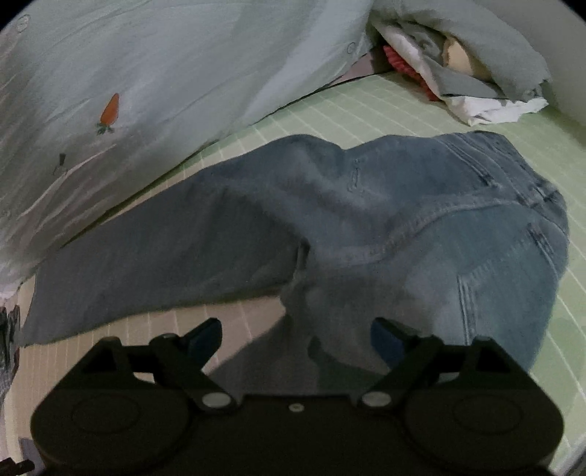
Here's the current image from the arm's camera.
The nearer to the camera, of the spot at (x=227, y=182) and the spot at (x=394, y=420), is the spot at (x=394, y=420).
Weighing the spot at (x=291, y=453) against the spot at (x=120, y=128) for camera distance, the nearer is the spot at (x=291, y=453).
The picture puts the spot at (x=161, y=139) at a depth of 16.2 inches.
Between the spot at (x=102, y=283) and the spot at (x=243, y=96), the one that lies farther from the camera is the spot at (x=243, y=96).
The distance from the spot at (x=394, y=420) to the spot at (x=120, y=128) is 19.5 inches.
